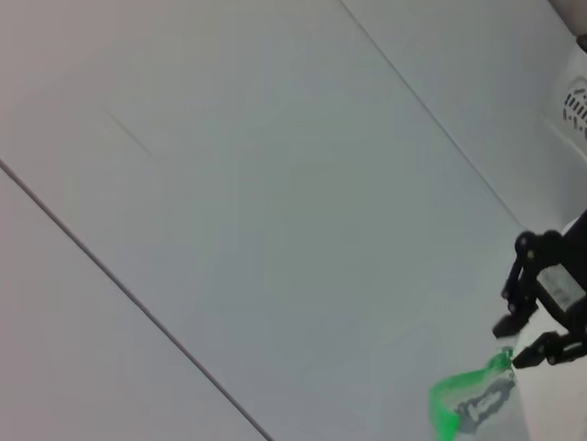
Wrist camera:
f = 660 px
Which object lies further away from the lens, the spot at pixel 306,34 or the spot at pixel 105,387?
The spot at pixel 306,34.
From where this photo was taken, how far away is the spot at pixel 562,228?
79.5 cm.
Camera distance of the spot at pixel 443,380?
59.1 cm.
